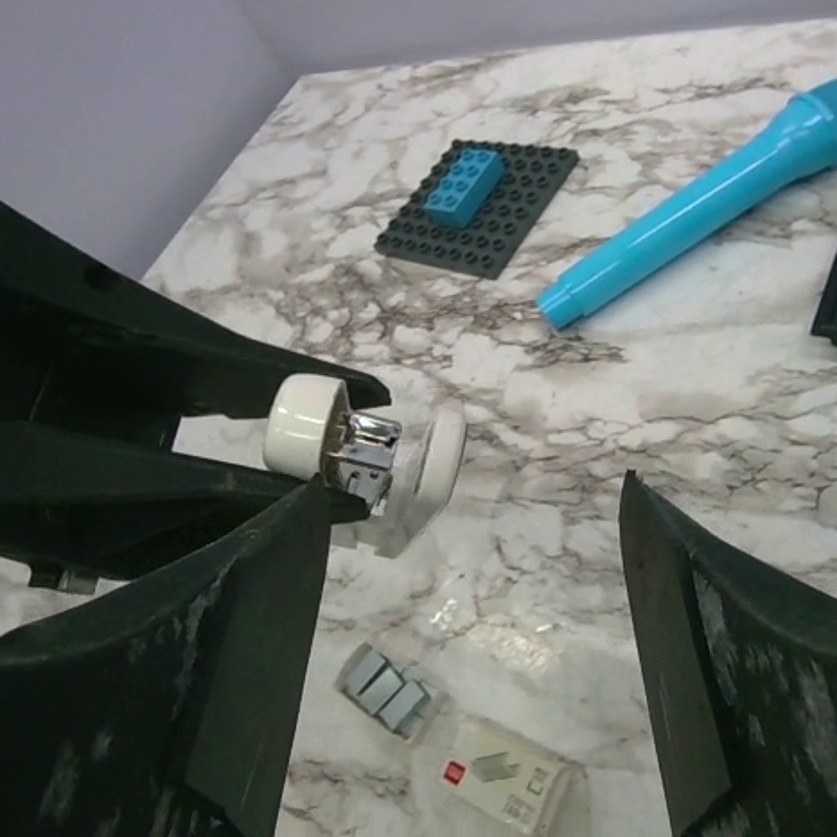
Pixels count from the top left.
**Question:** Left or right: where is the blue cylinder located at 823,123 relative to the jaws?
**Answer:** right

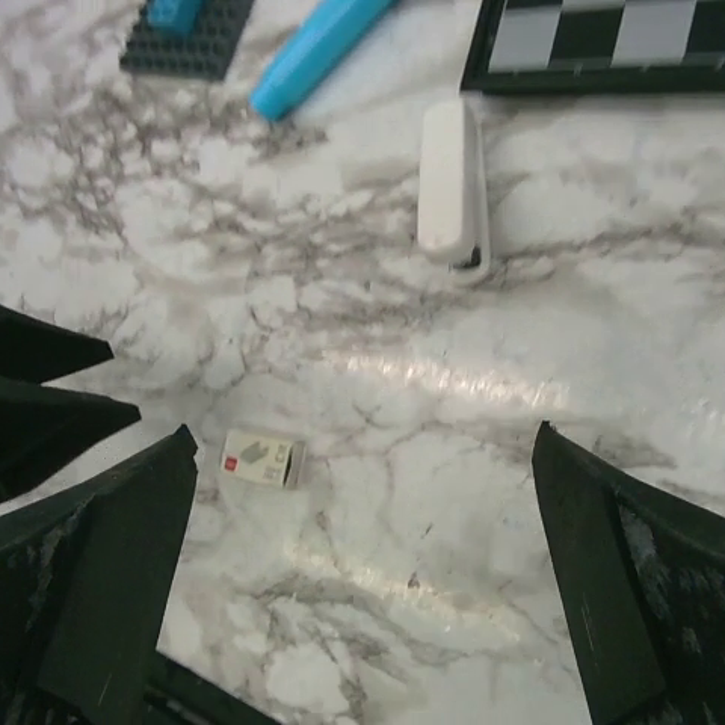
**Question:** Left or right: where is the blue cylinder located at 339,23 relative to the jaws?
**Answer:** left

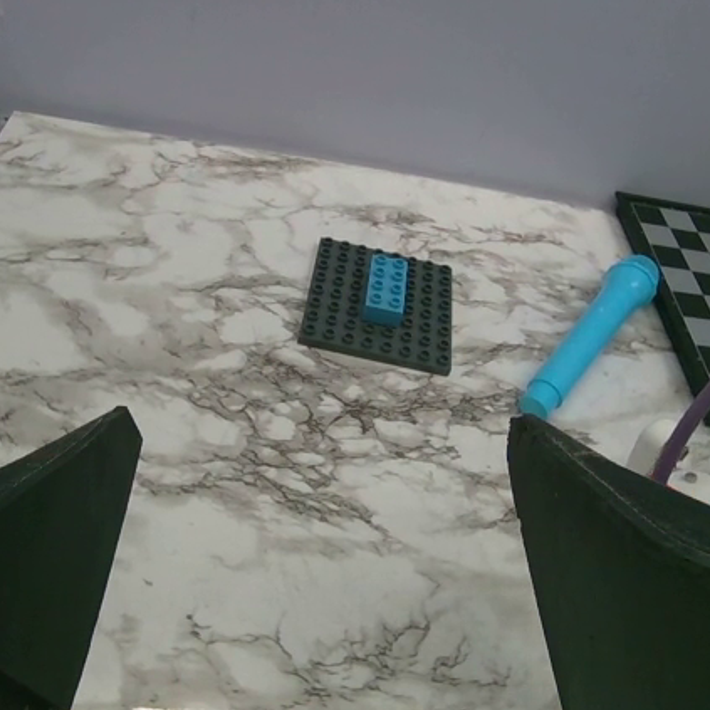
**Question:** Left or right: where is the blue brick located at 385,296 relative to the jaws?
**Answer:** right

